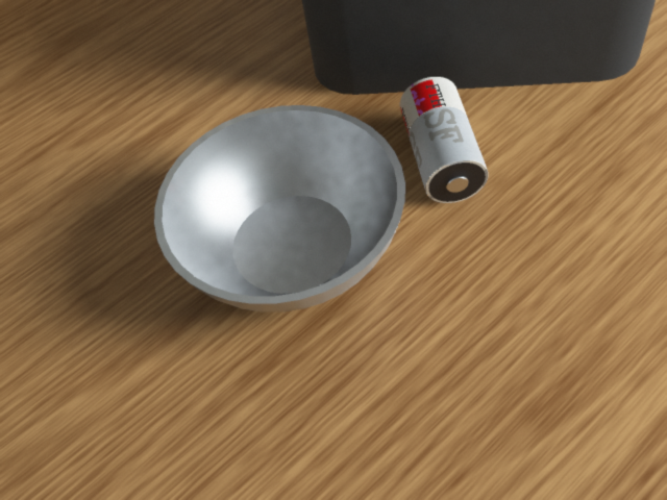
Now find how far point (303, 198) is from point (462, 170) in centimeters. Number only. 6.8
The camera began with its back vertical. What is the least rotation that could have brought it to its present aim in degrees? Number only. 54
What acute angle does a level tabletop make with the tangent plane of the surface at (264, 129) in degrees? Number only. 72
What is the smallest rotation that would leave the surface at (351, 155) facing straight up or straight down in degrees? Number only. 63
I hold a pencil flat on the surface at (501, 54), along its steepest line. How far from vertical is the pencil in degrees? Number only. 0
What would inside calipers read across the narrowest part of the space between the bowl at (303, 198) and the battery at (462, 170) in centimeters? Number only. 1.6
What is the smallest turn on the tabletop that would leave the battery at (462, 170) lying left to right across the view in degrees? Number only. 81
